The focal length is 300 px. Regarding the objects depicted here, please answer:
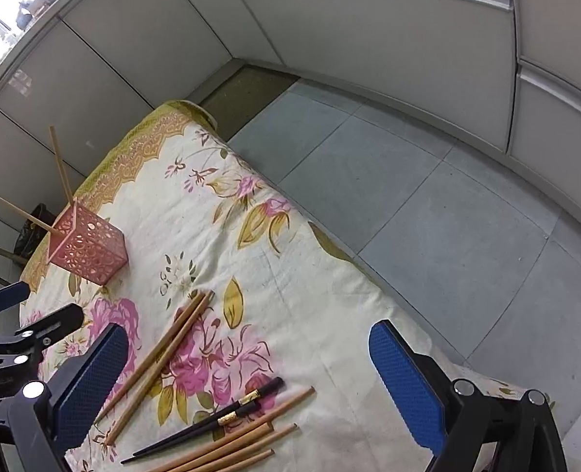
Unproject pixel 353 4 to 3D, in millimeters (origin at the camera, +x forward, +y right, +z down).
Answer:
(441, 140, -443)

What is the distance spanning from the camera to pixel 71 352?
0.347 m

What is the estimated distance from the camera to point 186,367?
26.1 cm

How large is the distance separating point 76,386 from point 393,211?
2.029 ft

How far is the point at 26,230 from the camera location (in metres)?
0.853

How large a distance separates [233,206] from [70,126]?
3.292ft

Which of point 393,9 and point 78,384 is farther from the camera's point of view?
point 393,9

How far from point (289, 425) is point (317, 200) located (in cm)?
55.6

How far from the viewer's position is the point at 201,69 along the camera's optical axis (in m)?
1.074

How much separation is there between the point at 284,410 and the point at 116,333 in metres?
0.162

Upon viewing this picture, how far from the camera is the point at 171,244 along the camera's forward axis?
356mm

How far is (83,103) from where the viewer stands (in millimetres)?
845

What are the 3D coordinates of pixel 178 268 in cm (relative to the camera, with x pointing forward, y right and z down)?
(33.0, -12.9, 3.7)

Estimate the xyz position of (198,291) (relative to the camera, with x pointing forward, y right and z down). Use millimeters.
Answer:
(296, -94, 57)

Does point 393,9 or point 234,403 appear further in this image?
point 393,9

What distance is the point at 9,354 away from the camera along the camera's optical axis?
0.321 ft

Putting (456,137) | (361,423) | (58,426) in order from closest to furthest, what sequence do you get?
(58,426) → (361,423) → (456,137)

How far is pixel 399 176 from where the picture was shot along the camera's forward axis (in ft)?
2.085

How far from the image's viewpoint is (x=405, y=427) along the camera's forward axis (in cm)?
16.4

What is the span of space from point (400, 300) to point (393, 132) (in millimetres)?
418

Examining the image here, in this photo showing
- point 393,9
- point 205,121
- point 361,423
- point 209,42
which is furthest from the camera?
point 209,42

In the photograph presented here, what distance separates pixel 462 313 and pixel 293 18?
2.471 feet

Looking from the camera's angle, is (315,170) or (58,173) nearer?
(315,170)
